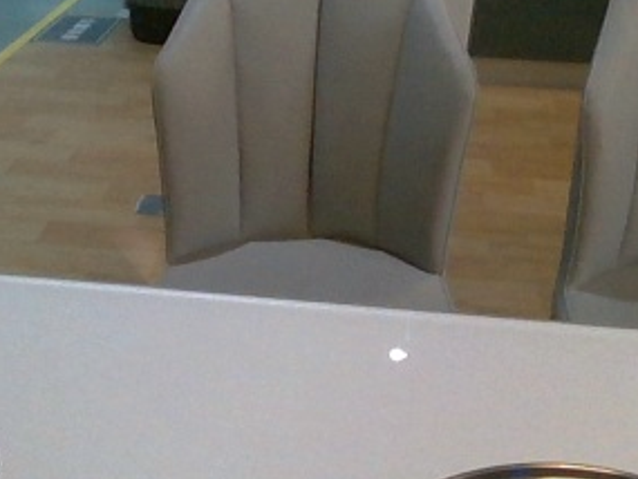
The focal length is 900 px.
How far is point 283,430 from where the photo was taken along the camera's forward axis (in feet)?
2.161

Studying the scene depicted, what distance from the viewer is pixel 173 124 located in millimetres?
1350

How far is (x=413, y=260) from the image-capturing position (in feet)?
4.729

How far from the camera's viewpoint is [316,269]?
4.681 ft

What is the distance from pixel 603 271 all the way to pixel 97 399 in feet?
3.179

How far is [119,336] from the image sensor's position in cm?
75.0

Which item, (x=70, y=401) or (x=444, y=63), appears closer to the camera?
(x=70, y=401)

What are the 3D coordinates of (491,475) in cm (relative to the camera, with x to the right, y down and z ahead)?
(7.9, 10.8, 40.7)

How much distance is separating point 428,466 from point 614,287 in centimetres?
86.8

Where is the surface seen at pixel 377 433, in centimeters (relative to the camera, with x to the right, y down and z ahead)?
(4.3, 14.4, 66.1)

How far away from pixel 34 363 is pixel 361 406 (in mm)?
266

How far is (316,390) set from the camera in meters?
0.703

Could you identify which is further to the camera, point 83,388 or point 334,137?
point 334,137

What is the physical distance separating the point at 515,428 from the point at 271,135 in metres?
0.832

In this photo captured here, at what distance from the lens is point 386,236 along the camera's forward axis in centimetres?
146.7

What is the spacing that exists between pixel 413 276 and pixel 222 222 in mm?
321

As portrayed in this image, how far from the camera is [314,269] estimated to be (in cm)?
142.7

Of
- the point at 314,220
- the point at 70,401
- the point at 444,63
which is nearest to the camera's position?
the point at 70,401

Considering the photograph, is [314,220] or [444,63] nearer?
[444,63]

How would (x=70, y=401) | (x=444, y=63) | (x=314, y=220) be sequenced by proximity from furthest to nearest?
(x=314, y=220) > (x=444, y=63) > (x=70, y=401)

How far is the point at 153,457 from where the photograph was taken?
62.8cm

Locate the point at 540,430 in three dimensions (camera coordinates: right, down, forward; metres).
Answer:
(0.166, 0.144, 0.673)

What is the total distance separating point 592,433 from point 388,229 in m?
0.806
